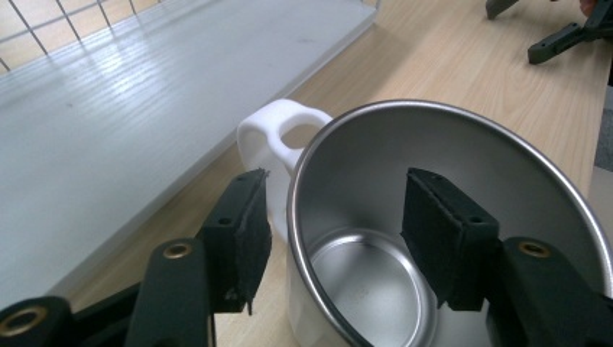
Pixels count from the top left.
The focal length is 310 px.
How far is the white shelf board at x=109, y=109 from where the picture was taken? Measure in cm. 20.4 centimetres
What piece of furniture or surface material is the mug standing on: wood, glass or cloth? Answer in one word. Wood
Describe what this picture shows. Two black gripper fingers are positioned at the rim of a metal-lined mug with a white handle, on a light wood-look surface beside a pale grey board.
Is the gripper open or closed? The gripper is open, with a gap between its fingers.
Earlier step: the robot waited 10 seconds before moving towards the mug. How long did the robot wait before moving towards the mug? It waited 10 seconds.
